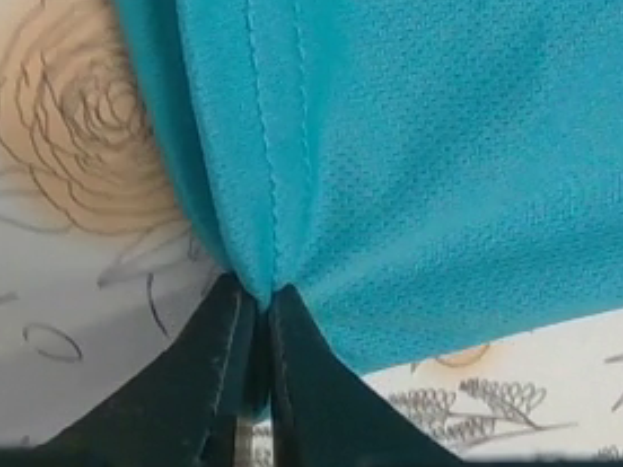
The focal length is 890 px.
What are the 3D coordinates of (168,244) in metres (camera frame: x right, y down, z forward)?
(-0.024, 0.002, 0.145)

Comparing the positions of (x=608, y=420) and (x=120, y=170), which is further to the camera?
(x=608, y=420)

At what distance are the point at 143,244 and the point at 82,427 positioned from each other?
6.1cm

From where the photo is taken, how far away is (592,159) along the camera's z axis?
0.499 feet

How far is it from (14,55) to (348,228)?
58 mm

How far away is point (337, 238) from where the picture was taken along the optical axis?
0.472ft

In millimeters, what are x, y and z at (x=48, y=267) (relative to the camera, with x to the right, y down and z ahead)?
(-42, 5, 141)

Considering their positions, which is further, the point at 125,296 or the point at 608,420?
the point at 608,420

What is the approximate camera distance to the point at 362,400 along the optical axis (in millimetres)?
93

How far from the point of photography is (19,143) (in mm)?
130

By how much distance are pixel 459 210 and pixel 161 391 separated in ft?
0.231

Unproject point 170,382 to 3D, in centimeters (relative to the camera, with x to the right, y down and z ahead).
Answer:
(-1.5, 1.6, 9.7)

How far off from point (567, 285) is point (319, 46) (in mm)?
65

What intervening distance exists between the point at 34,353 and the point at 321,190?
0.055 metres

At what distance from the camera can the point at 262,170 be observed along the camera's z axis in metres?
0.134

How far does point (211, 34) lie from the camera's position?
124mm

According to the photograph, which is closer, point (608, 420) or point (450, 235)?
point (450, 235)

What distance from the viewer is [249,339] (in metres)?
0.116

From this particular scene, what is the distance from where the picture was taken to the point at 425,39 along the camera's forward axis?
0.136 metres

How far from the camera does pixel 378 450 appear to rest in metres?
0.080
